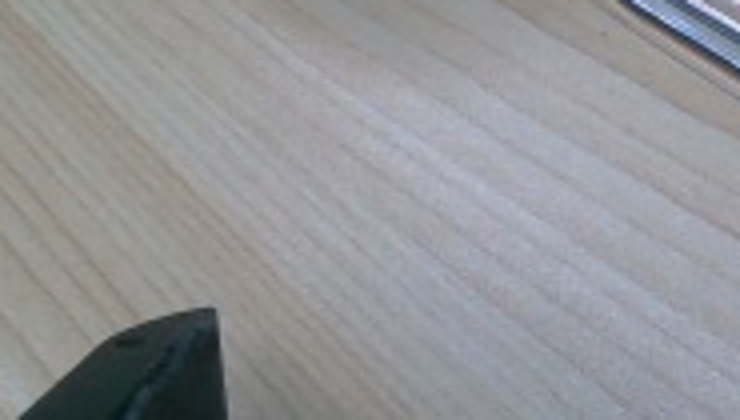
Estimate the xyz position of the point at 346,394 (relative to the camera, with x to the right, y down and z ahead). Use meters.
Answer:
(-0.003, 0.022, 0.105)

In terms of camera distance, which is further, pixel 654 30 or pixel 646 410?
pixel 654 30

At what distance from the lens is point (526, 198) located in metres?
0.119

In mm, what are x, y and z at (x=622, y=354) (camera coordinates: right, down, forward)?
(31, 18, 104)

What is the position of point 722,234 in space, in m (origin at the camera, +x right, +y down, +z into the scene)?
(0.047, 0.003, 0.112)

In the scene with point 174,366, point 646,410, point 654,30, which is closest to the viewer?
point 174,366

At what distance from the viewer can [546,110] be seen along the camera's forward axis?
12.7 centimetres

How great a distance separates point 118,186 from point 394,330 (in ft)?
0.149

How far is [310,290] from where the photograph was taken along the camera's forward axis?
0.114 m

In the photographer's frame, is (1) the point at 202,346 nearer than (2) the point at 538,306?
Yes

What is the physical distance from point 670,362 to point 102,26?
0.331 feet

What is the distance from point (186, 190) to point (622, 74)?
6.6 centimetres

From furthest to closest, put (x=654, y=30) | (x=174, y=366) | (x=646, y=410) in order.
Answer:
(x=654, y=30) → (x=646, y=410) → (x=174, y=366)

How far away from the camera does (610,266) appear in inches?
4.39

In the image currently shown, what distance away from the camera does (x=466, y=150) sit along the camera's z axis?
125 mm

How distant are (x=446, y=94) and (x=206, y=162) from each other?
3.6cm

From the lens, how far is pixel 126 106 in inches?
5.32

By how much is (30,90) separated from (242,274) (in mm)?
48

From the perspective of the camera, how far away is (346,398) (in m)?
0.105

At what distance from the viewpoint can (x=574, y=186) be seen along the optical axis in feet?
0.391

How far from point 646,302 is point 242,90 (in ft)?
0.221

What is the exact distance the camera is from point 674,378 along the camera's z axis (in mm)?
101
